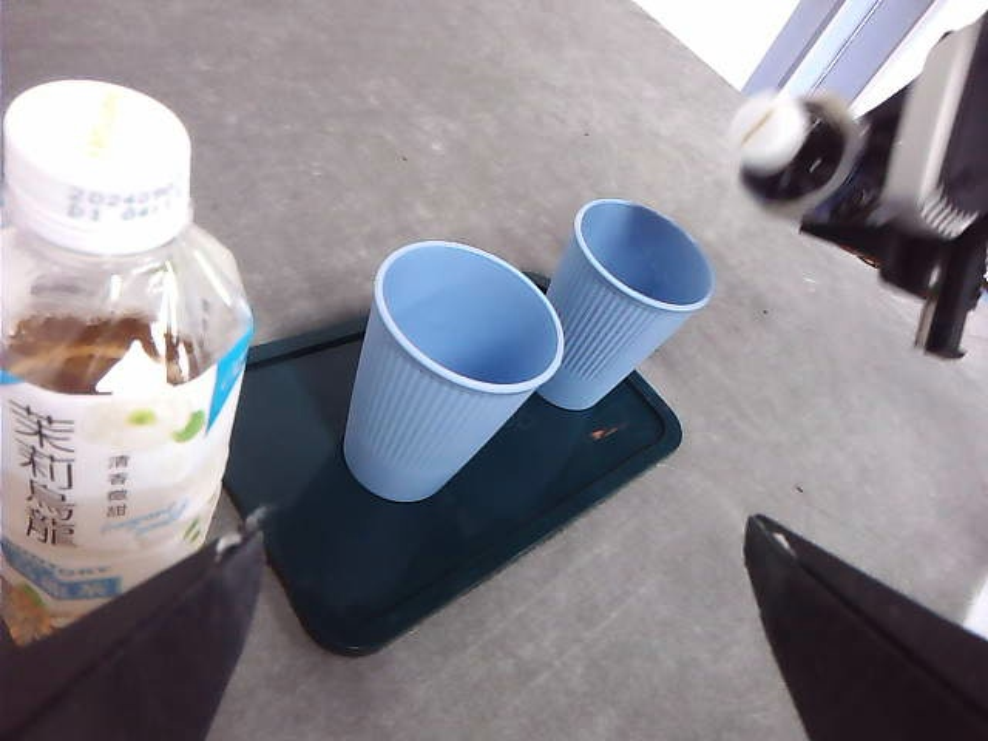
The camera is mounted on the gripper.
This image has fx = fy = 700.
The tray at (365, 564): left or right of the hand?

left

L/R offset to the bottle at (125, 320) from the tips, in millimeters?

left 79 mm

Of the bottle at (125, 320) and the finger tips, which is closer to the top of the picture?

the bottle at (125, 320)

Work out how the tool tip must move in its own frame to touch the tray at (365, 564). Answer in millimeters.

left 64 mm; down 121 mm; forward 161 mm

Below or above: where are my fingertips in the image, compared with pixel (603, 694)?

above

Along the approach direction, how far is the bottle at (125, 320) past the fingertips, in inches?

1.3 in

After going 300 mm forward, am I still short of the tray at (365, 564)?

no

